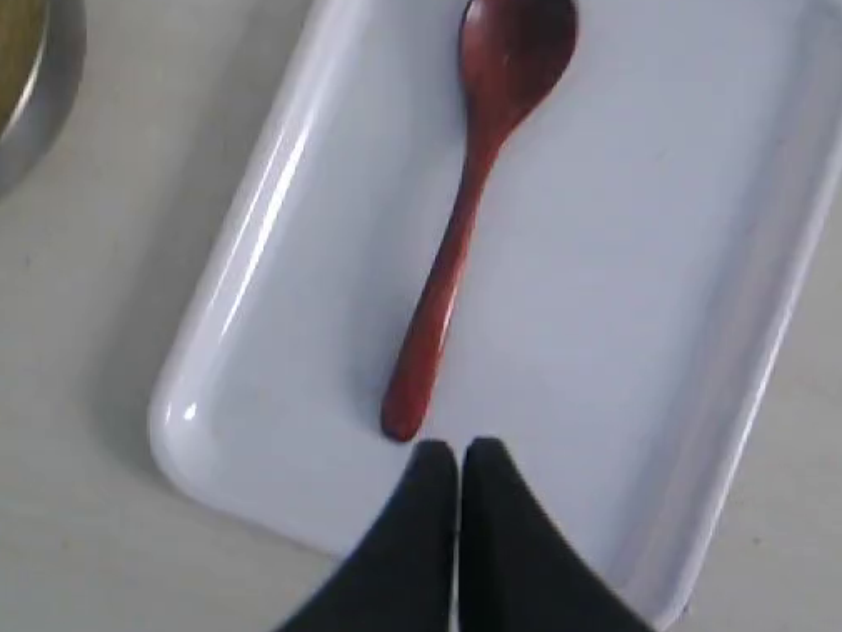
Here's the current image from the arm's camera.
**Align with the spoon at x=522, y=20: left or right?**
Looks like right.

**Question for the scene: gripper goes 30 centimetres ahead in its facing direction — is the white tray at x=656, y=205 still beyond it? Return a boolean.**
False

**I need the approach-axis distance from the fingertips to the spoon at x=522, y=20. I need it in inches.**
About 8.4 inches, forward only.

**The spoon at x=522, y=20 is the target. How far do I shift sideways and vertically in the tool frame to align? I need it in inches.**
You'd move 0.9 inches to the right and 2.3 inches up.

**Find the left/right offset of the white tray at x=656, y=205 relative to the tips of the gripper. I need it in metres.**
My estimate is 0.073 metres to the right.

